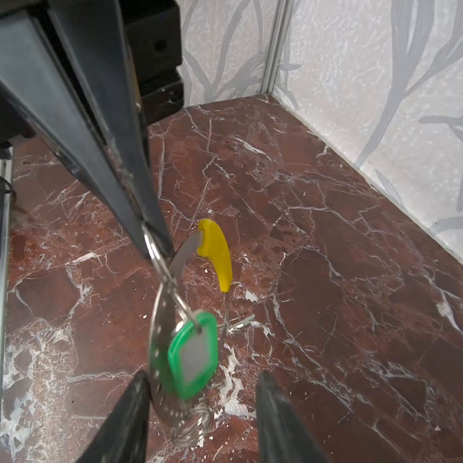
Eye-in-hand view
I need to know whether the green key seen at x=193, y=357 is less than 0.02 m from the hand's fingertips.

yes

